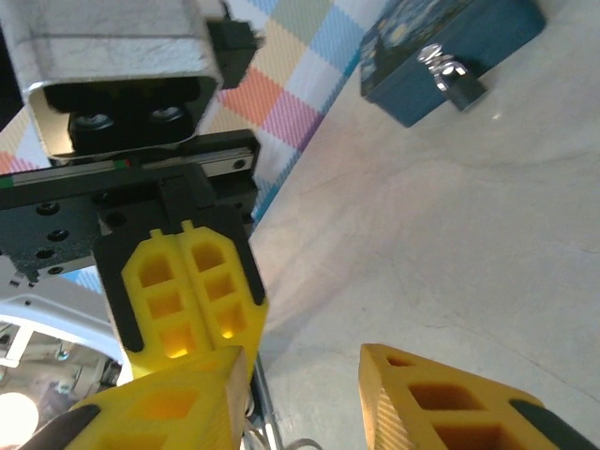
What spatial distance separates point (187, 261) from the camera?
0.12 metres

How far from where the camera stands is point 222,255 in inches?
5.19

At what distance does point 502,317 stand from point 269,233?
1.490 ft

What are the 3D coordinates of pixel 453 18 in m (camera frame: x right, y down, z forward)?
(0.145, -0.192, 0.337)

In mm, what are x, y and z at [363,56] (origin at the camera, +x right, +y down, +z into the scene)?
(85, -213, 461)

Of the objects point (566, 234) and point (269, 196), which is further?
point (269, 196)

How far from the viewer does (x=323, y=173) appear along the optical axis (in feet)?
1.94

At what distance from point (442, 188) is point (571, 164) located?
0.372 ft

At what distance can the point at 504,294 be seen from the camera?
27.0 cm

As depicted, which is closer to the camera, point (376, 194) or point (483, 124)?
point (483, 124)

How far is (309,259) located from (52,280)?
308 millimetres

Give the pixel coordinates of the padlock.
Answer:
[452, 83]

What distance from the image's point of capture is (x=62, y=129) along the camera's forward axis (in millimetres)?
94

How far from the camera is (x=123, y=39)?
3.02 inches

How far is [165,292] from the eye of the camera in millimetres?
119

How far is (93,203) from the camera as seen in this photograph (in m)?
0.12

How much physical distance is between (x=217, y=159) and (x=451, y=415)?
0.418ft

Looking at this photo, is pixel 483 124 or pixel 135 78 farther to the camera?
pixel 483 124
